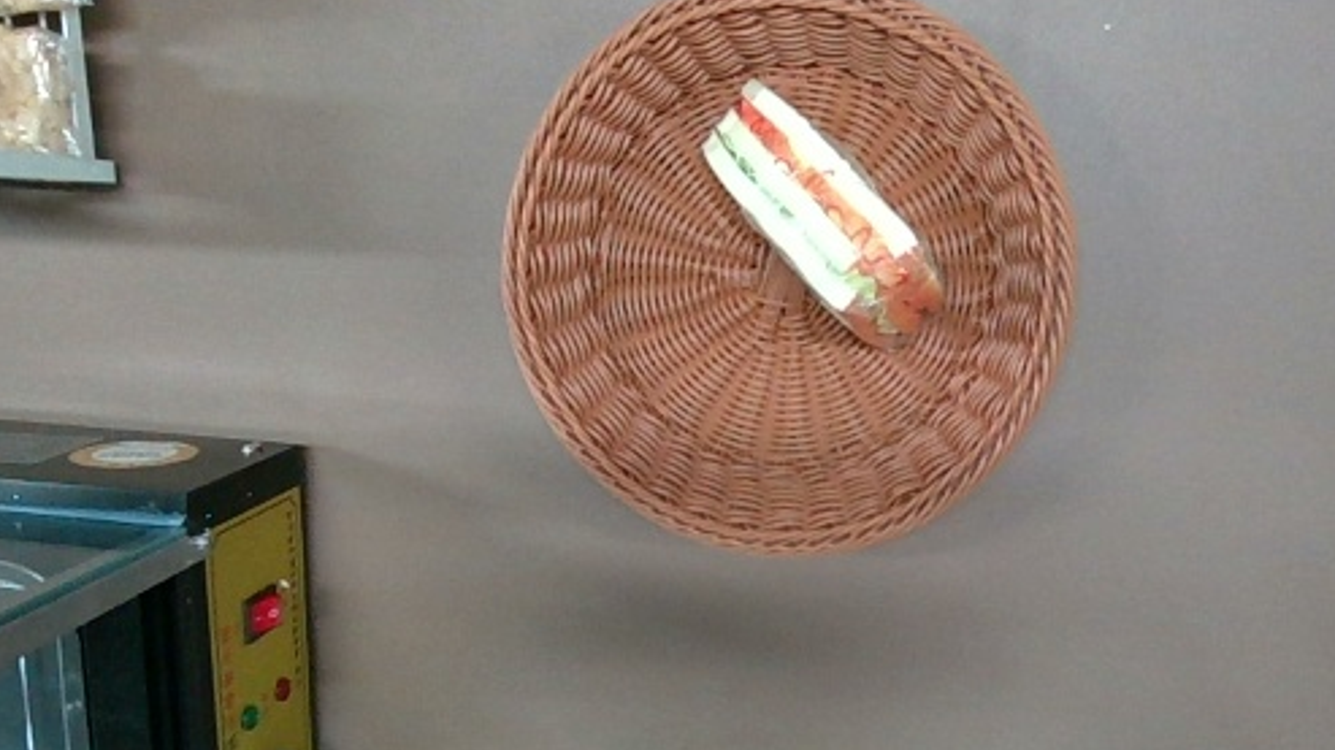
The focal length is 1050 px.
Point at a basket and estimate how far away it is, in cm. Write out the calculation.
Position in the image: (683, 364)
Edges: (505, 262), (1073, 262)
Apparent size = 1073 − 505 = 568 px
Physical size ≈ 28.9 cm
Depth = focal length × physical size ÷ apparent size = 1050 × 28.9 ÷ 568 = 53.4 cm
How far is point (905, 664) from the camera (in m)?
0.642
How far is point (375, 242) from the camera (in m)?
0.597
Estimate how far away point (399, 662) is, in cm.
65.9
